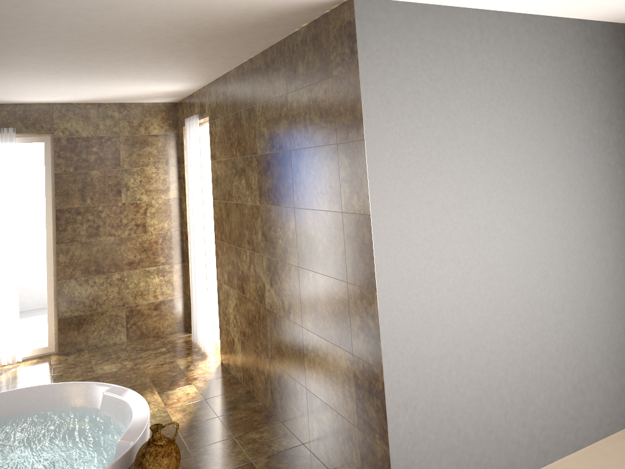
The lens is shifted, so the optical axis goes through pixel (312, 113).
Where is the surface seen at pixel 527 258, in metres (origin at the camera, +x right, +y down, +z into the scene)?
(1.20, 0.81, 2.94)

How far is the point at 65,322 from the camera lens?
17.1ft

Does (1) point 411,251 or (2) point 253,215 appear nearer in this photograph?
(1) point 411,251

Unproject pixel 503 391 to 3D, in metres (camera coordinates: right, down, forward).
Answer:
(1.00, 1.45, 2.75)

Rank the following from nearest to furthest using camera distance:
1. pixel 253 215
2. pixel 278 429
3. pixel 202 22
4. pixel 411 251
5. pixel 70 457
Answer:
pixel 411 251, pixel 202 22, pixel 70 457, pixel 278 429, pixel 253 215

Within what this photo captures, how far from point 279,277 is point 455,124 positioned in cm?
158

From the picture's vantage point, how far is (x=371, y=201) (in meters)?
2.52

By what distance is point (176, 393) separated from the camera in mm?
4087

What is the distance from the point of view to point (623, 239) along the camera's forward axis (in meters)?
3.34

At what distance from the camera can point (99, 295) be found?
5389mm

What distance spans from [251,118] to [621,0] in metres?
2.48

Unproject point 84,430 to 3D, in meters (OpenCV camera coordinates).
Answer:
(-1.48, 2.06, 3.43)

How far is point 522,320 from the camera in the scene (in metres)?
2.87

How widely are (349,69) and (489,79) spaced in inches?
34.1

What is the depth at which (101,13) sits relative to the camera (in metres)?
2.60

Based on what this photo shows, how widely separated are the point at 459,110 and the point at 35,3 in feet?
7.08

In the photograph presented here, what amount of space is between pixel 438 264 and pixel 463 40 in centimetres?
121

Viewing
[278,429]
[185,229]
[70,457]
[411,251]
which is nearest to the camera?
[411,251]

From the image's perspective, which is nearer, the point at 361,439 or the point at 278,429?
the point at 361,439

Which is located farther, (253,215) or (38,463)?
(253,215)

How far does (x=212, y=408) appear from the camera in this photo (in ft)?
12.4

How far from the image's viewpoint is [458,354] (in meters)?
2.65

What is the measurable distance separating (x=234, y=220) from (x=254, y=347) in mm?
963
